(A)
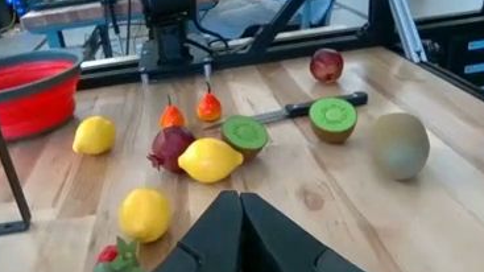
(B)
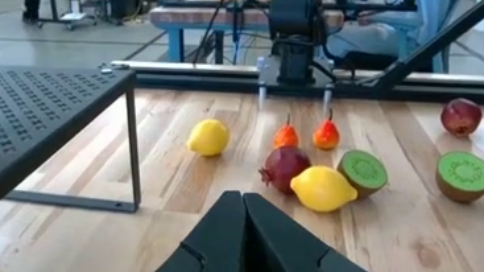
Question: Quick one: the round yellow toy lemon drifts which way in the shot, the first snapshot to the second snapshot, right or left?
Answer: Right

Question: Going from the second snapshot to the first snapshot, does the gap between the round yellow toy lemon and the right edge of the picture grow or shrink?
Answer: Grow

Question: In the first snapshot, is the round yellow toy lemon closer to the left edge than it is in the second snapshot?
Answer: Yes

